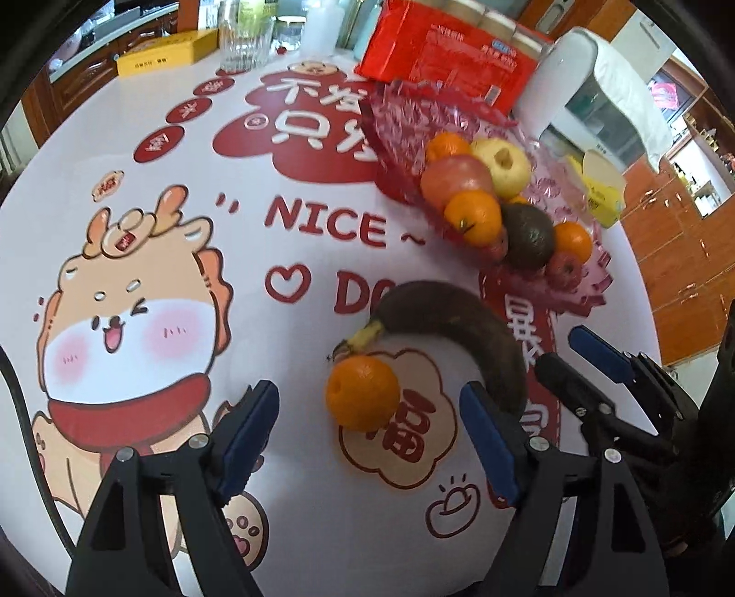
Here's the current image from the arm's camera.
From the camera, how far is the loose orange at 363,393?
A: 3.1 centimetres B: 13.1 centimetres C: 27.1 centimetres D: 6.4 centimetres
B: 13.1 centimetres
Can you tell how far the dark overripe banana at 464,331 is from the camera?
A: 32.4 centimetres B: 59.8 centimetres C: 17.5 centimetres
C: 17.5 centimetres
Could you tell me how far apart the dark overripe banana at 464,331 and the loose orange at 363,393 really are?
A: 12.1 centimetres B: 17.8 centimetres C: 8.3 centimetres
C: 8.3 centimetres
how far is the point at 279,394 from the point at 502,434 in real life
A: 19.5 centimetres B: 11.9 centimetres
B: 11.9 centimetres
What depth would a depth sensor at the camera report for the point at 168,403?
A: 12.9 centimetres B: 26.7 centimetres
A: 12.9 centimetres
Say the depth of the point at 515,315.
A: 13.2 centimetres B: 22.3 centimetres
B: 22.3 centimetres
